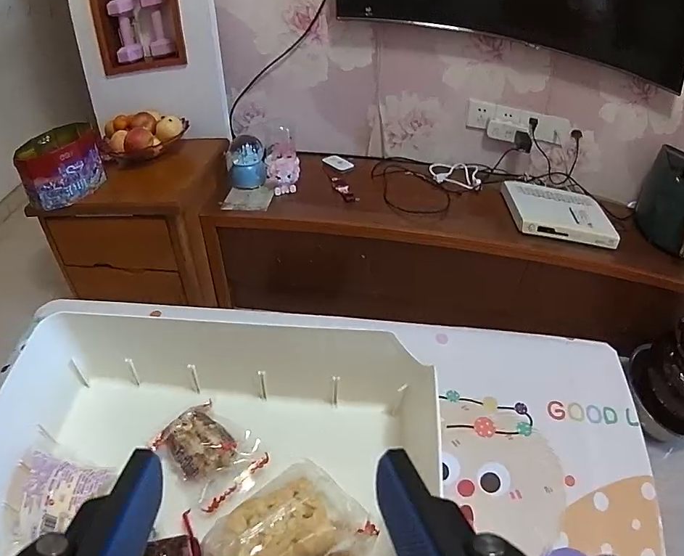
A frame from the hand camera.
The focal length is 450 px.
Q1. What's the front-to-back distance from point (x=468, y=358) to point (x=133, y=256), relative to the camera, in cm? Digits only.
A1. 66.3

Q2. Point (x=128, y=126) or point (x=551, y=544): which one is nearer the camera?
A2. point (x=551, y=544)

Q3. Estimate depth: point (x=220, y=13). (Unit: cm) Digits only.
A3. 109.5

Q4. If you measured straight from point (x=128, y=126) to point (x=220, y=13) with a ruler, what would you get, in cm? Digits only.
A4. 43.1

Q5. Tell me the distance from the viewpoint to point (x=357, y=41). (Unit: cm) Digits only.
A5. 113.3

